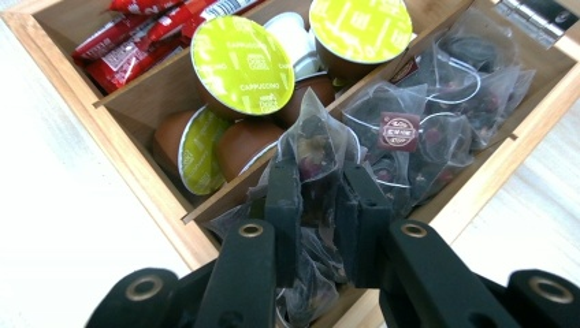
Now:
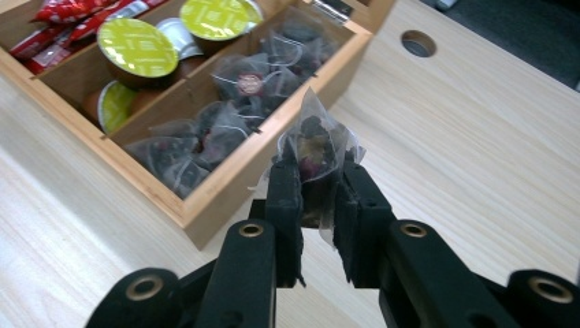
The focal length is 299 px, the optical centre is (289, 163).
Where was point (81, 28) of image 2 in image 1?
[166, 23]
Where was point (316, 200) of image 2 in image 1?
moved
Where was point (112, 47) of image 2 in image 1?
[210, 65]
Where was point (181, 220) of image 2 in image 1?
out of view
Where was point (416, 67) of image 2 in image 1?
out of view
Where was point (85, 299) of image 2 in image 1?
out of view
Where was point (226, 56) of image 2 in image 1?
[368, 86]
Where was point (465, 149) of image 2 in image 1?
out of view
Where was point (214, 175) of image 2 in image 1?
[352, 312]
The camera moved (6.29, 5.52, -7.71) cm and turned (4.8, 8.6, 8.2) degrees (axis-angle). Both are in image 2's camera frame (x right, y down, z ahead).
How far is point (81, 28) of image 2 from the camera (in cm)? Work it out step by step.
Match in image 1: (166, 23)
Lens distortion: small
With the camera's turn undone = (166, 23) rotated by (-4.8, -8.6, -8.2) degrees = (97, 65)
Parallax in y = 65 - 28 = 37 px
Pixels from centre = 65 - 163 = -98 px
Depth = (focal length · move down - pixels from centre · move ahead) / parallax = (299 · 5.52 - (-98) · (-7.71)) / 37 = (1650.48 - 755.58) / 37 = 894.9 / 37 = 24.2 cm
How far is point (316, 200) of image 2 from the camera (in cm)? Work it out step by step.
Match in image 1: it moved, so can't triangulate
Depth by eye ≈ 10.1 cm
